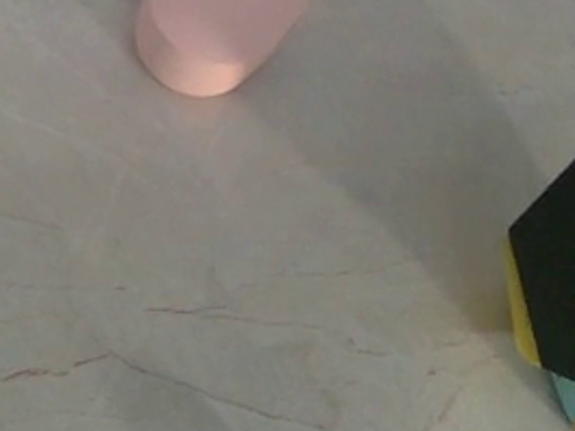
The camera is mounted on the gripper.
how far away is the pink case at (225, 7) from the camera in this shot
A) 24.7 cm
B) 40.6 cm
A)
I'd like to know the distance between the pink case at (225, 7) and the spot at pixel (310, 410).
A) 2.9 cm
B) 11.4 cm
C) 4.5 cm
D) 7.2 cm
B)
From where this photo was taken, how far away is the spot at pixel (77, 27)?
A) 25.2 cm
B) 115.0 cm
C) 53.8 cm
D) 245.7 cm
A)
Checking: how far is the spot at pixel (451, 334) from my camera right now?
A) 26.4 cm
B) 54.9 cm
A)
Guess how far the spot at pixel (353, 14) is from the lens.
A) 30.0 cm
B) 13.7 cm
A)
